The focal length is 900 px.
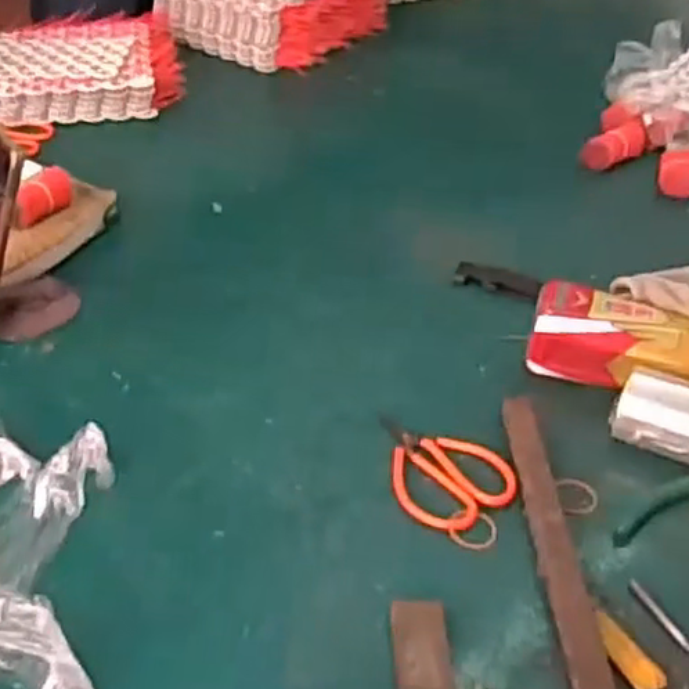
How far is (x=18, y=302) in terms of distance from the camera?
30.24 inches

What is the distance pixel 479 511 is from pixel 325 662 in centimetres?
15.4

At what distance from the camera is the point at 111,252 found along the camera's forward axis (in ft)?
2.788

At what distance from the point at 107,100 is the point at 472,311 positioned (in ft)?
1.736

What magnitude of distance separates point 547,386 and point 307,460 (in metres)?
0.202

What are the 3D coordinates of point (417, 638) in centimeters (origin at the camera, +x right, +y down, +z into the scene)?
(4.0, 16.8, 54.3)

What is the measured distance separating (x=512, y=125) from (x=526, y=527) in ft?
2.032

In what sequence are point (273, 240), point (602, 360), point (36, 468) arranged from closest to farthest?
point (36, 468), point (602, 360), point (273, 240)

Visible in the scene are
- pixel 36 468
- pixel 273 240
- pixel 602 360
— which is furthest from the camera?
pixel 273 240

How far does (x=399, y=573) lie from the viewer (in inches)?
23.34

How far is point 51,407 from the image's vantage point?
674 mm

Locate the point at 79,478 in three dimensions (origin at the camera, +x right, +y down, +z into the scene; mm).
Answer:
(-183, 91, 614)

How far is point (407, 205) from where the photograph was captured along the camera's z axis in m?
0.955

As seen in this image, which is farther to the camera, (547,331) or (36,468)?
(547,331)

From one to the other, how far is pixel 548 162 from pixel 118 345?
542 mm

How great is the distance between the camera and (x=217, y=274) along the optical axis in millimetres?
829

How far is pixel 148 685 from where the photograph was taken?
520mm

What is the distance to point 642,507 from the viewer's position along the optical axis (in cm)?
65.0

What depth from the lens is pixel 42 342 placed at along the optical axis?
2.438 feet

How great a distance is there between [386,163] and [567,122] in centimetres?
25.1

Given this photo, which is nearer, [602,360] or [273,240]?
[602,360]

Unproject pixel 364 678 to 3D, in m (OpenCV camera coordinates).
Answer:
(0.009, 0.189, 0.534)

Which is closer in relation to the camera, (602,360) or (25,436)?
(25,436)
